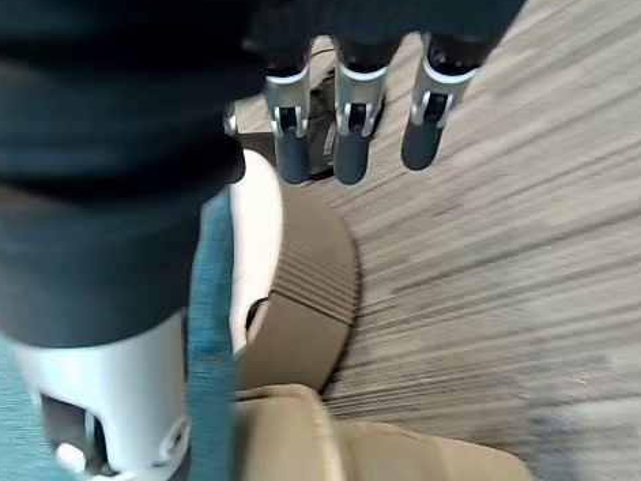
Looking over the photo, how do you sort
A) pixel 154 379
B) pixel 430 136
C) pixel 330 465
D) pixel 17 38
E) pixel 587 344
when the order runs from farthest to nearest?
pixel 587 344
pixel 330 465
pixel 430 136
pixel 154 379
pixel 17 38

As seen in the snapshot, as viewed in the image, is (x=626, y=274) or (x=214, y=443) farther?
(x=626, y=274)

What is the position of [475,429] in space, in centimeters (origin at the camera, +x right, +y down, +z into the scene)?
(22.5, 27.7, 64.5)

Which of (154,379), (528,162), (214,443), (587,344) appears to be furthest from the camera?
(528,162)

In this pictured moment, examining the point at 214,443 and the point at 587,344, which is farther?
the point at 587,344

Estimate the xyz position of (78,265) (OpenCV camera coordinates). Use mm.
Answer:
(-27, 3, 45)

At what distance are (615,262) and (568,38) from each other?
0.428 m

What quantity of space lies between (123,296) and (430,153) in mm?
162

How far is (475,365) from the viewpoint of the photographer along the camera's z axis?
683 millimetres

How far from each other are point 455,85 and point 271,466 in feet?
0.773

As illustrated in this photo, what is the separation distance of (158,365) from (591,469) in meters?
0.663

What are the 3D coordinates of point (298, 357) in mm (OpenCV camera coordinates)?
(-38, 210, 758)

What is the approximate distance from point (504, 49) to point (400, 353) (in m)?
0.620

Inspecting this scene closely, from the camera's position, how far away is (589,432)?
0.571 metres

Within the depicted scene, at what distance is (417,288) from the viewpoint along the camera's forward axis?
0.797 meters

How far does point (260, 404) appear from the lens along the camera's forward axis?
0.295m

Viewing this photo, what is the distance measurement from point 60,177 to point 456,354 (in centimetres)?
73.1

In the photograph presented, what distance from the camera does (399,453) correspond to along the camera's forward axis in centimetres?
34.5

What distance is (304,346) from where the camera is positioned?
2.507ft

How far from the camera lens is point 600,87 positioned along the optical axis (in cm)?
75.4

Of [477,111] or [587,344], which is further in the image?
[477,111]

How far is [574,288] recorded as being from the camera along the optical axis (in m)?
0.651

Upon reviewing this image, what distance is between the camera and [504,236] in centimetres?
74.4
